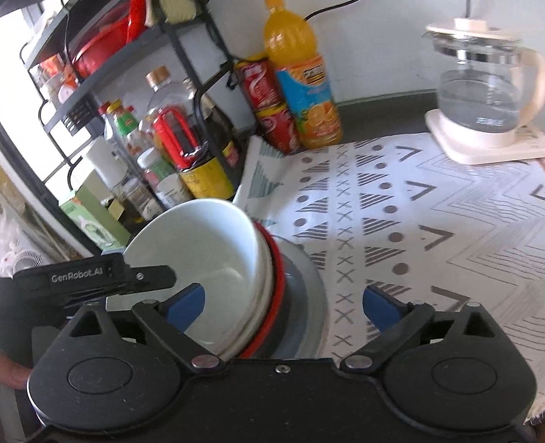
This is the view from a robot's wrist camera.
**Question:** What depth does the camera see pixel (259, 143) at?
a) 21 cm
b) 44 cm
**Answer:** b

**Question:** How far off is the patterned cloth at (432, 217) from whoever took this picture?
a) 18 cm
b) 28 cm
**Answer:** b

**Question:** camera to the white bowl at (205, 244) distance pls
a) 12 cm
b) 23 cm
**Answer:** b

